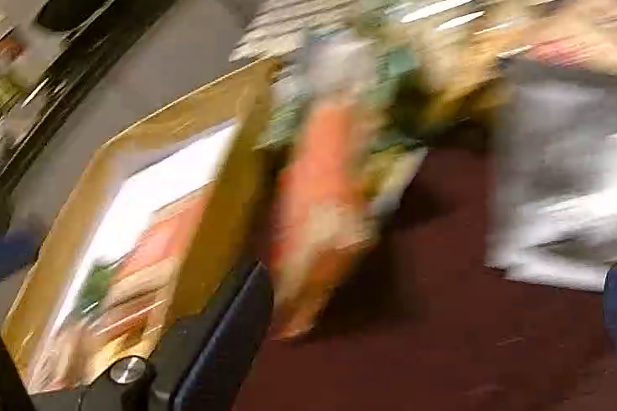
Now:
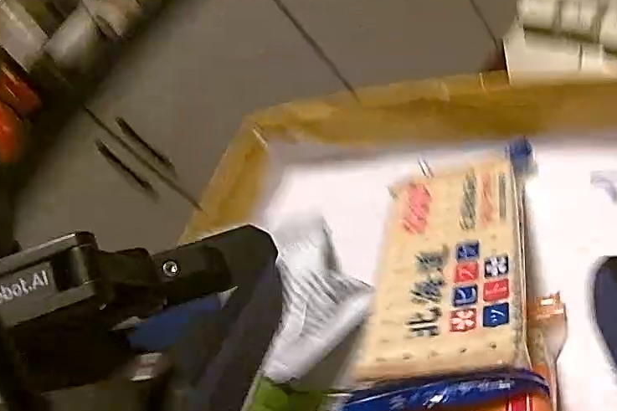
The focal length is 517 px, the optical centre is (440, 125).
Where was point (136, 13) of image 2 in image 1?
[36, 128]
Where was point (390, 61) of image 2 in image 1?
hidden
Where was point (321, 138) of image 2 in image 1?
[138, 149]
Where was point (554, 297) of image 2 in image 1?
hidden
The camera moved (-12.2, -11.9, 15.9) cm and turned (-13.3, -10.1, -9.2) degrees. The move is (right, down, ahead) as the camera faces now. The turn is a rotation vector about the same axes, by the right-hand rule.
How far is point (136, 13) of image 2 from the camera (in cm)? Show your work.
Match in image 1: (36, 128)
Lens distortion: too large to triangulate
Depth ≈ 72.1 cm
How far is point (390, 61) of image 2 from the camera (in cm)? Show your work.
Match in image 1: hidden, so can't triangulate
Depth ≈ 108.3 cm
